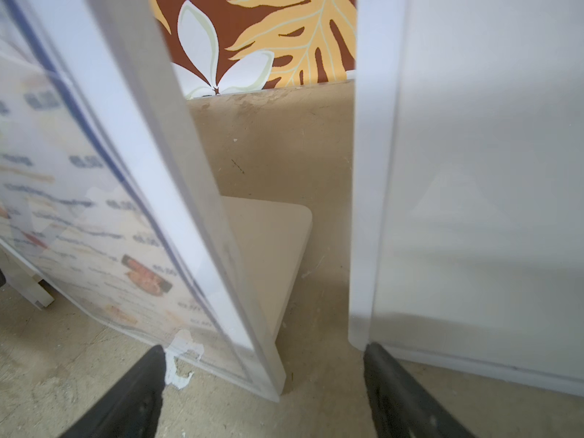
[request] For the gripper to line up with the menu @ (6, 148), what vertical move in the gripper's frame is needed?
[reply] Up by 7.3 centimeters.
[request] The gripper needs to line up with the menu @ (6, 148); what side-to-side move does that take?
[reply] Left by 7.4 centimeters.
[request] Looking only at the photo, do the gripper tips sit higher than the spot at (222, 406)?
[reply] Yes.
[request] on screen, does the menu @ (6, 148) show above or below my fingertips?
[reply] Above.
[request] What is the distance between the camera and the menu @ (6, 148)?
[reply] 7.0 centimeters.
